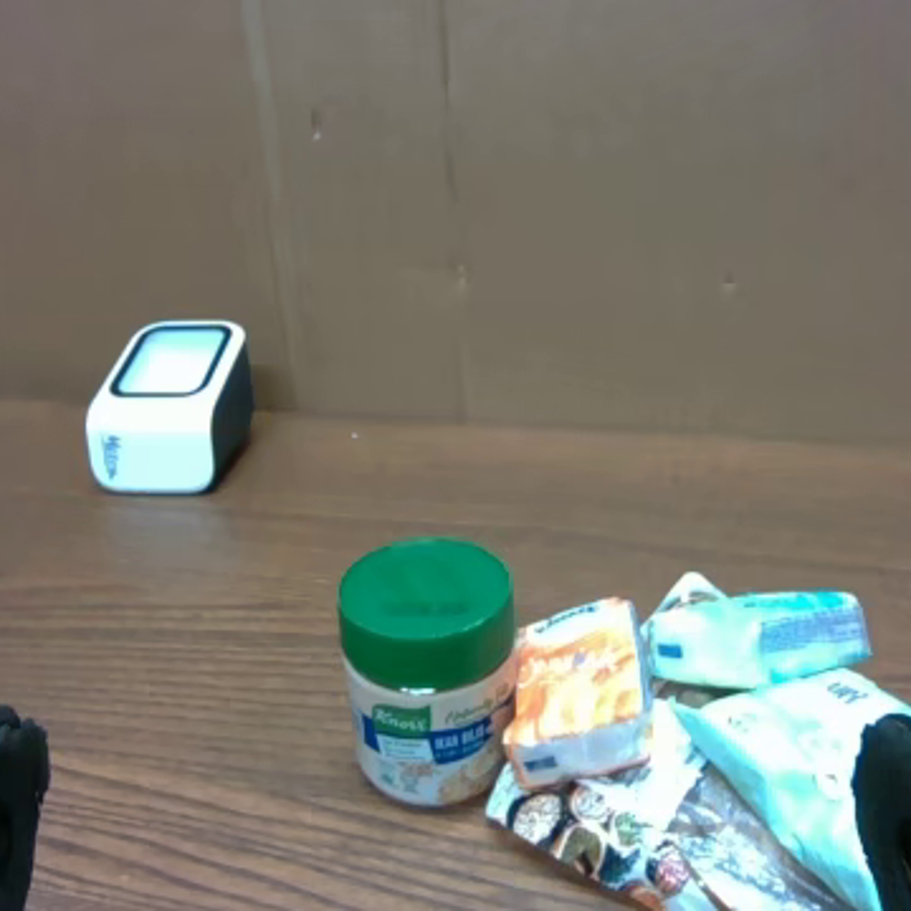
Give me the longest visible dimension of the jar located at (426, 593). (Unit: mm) around 100mm
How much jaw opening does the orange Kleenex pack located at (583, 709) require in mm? around 47mm
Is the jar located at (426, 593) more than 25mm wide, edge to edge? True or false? true
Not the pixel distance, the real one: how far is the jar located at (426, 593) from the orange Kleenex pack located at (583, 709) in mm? around 69mm
